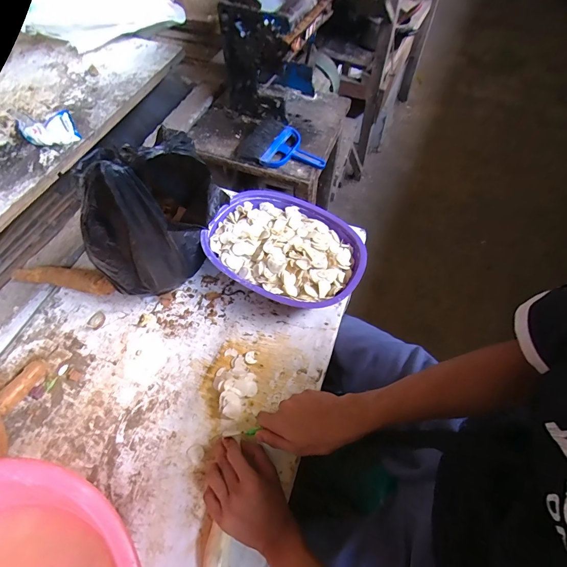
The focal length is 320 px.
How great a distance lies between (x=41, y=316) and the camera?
603mm

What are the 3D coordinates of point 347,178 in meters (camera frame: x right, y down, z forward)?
(0.321, -0.529, 1.603)

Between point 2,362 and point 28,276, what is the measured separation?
16.0 centimetres

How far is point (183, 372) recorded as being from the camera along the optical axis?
54.6cm

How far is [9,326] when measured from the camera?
594 mm

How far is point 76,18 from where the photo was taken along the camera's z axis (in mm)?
963

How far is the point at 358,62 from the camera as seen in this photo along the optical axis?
1170mm

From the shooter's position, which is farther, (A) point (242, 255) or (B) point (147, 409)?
(A) point (242, 255)

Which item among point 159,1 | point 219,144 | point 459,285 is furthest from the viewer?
point 459,285

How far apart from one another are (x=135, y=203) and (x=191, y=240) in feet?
0.669

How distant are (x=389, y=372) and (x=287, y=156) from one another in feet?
1.797

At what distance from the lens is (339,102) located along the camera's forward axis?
0.895m

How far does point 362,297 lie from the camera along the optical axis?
1.273m

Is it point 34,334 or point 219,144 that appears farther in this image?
point 219,144

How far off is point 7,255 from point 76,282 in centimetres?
110.2

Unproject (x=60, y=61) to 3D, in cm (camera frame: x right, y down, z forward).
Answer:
(-70.3, -70.1, 100.7)

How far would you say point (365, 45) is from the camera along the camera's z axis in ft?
4.075

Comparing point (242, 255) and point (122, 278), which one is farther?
point (242, 255)

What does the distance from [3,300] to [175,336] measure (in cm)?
35.5

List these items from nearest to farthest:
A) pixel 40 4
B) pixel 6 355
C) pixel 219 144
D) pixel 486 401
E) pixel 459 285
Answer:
pixel 486 401
pixel 6 355
pixel 219 144
pixel 40 4
pixel 459 285

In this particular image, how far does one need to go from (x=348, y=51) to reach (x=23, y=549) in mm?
1572

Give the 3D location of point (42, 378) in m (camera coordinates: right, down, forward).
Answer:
(-0.412, 0.162, 0.547)

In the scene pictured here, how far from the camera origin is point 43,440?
1.635ft
